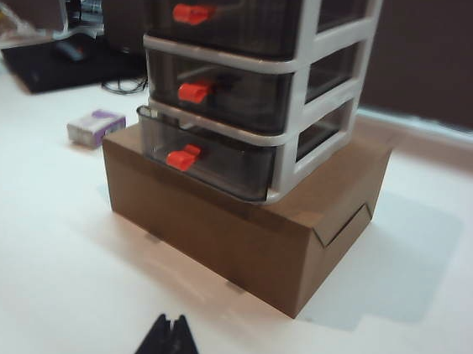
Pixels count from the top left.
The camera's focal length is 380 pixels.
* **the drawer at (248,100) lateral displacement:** 3 centimetres right
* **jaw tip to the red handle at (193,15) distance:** 20 centimetres
